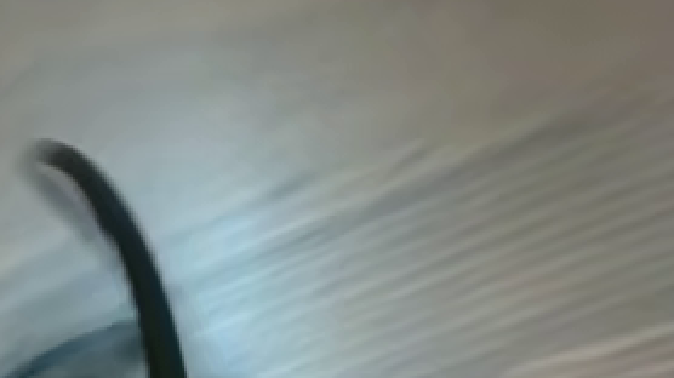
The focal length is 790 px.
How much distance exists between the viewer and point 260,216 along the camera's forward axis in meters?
0.389

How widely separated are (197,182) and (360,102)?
9.7 cm

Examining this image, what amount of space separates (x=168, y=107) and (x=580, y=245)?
0.223 meters

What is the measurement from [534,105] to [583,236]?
0.074 m

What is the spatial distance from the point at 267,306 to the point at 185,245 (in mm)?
49

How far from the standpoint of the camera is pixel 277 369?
370mm

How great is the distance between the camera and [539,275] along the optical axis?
1.384ft

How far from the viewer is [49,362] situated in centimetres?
34.2

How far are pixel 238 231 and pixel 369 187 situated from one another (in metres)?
0.072

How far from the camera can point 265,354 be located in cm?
37.1

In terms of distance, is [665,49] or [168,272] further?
[665,49]

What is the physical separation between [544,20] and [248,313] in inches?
9.35

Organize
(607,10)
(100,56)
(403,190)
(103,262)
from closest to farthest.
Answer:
(103,262) < (100,56) < (403,190) < (607,10)

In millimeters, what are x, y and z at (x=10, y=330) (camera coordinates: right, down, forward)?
(-149, 65, 340)

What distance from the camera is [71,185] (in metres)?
0.367

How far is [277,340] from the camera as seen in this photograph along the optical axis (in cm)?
37.4

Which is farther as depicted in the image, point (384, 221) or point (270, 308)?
point (384, 221)

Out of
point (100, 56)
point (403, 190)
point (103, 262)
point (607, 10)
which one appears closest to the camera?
point (103, 262)

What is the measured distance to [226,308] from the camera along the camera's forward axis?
372 mm

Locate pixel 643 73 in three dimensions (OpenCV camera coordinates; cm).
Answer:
(16.6, -6.4, 47.4)

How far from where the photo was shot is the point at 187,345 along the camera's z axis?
362 mm

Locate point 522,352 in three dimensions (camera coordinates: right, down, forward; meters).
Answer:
(0.088, 0.080, 0.407)

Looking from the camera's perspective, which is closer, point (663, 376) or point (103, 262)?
point (103, 262)
